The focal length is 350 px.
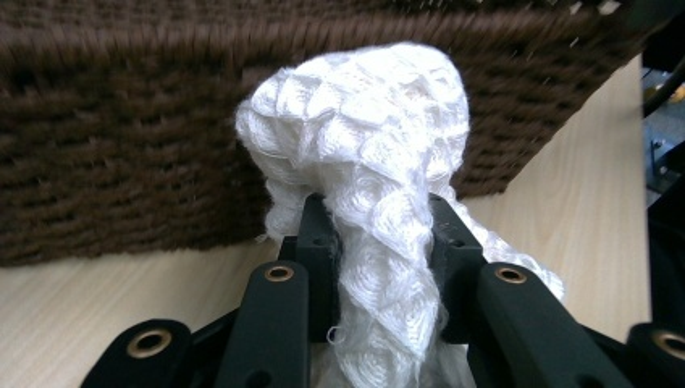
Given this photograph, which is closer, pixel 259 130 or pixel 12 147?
pixel 259 130

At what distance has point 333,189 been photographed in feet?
0.263

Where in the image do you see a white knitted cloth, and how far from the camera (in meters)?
(364, 138), 0.078 meters

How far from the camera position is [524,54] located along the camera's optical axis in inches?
5.33

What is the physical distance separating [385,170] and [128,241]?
0.491 ft

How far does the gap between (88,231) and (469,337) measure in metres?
0.165

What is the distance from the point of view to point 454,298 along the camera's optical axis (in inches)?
3.01

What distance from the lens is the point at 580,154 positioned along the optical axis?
26.3 centimetres

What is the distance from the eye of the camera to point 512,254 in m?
0.096

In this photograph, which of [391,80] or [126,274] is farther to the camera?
[126,274]

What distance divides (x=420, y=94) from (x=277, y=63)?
0.142 ft

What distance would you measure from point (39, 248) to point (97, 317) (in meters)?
0.041

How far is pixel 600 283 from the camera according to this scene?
21.0 centimetres

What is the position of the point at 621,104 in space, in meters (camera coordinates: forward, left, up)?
(0.301, -0.241, 0.078)

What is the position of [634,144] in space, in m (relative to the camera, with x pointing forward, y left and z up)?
(0.278, -0.233, 0.039)

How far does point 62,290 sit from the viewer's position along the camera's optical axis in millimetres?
168

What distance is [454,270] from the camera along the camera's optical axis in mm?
75

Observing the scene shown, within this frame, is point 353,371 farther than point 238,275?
No
